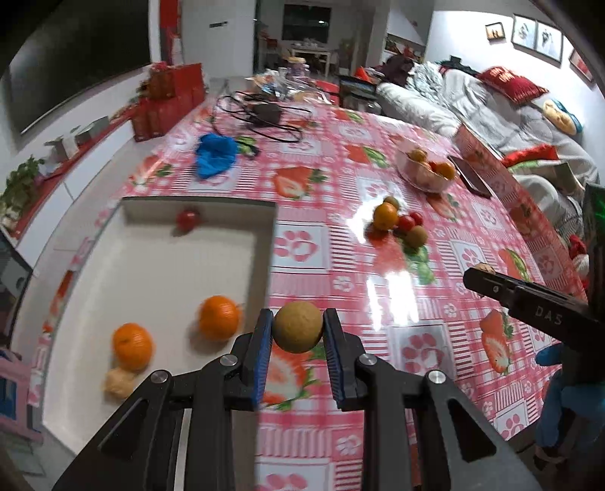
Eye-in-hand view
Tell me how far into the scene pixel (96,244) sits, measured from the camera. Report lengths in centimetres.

19.1cm

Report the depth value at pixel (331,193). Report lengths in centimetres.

31.4cm

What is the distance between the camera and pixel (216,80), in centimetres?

315.7cm

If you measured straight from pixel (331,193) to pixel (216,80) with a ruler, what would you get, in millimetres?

4521mm

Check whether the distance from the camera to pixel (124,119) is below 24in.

No

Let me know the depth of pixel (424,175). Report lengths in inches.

12.6in

